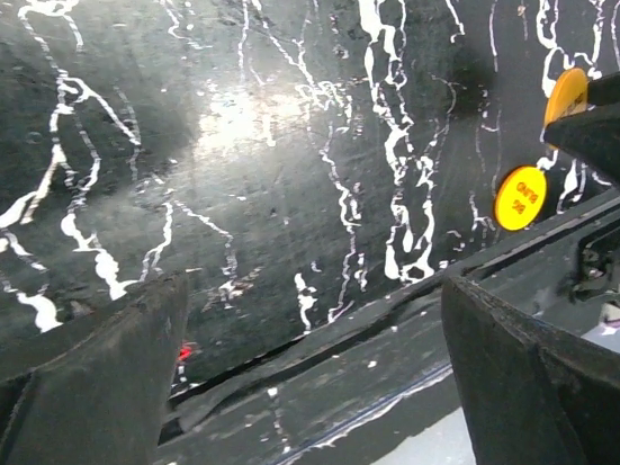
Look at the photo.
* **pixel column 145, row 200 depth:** 0.230 meters
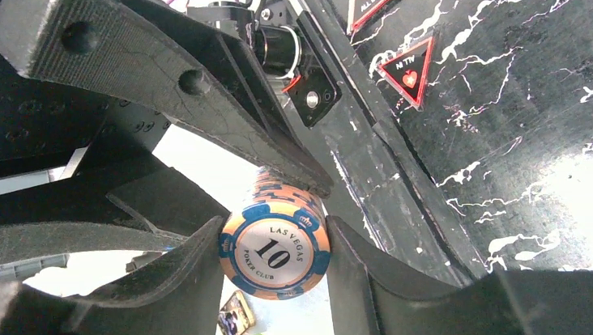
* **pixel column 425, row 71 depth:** 0.320 meters
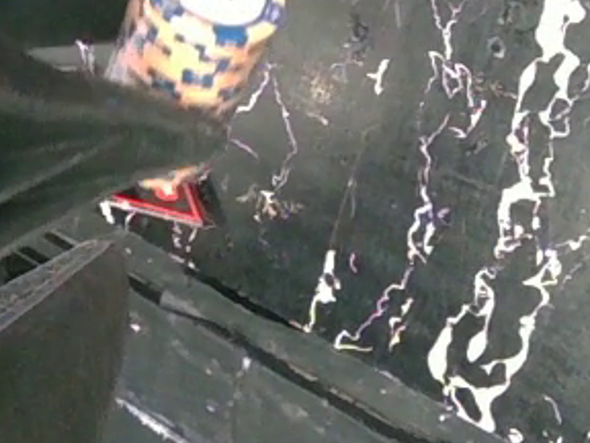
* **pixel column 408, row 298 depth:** 0.408 meters
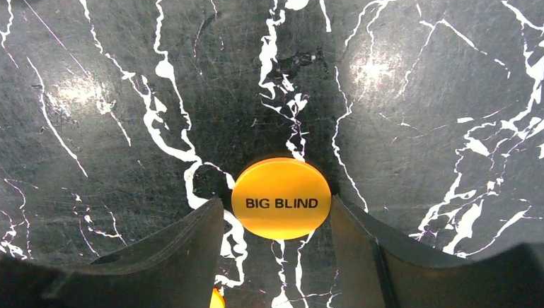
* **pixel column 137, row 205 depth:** 0.154 meters
